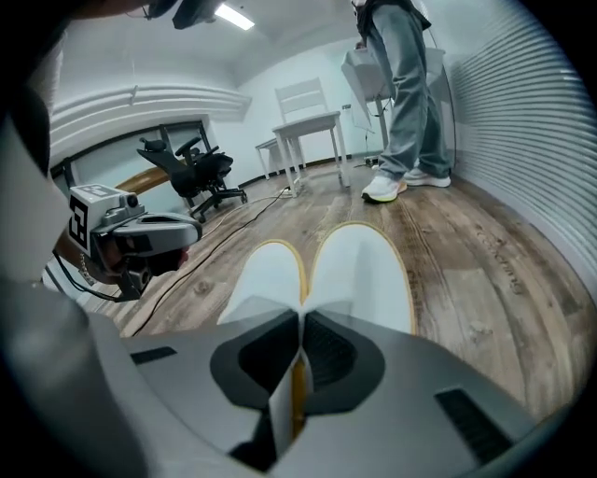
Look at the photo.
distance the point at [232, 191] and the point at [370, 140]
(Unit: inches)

92.2 in

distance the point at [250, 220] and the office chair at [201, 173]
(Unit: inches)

30.6 in

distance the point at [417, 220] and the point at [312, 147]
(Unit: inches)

116.0 in

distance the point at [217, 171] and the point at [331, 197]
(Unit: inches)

41.7 in

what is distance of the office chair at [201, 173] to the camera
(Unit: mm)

966 mm

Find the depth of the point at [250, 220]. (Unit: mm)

691 mm

